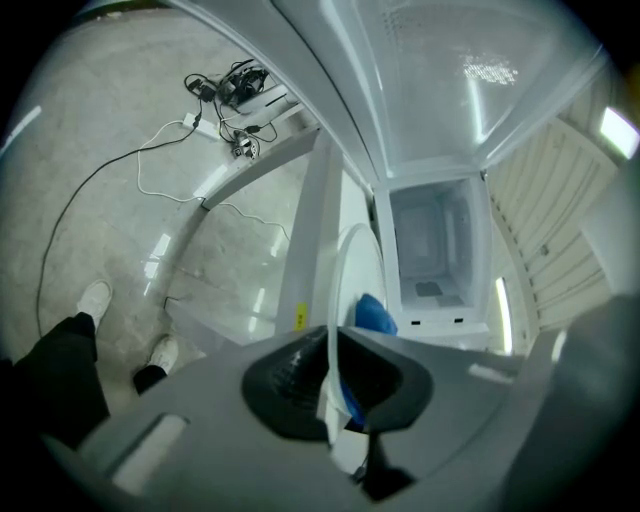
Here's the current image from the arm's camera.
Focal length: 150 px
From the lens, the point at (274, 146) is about 37.9 cm away.
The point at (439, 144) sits 14.1 cm from the camera.
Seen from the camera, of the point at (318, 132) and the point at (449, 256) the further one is the point at (449, 256).
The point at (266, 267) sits 92.7 cm from the camera.
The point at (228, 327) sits 65.0 cm from the camera.
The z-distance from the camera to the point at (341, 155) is 19.4 cm.
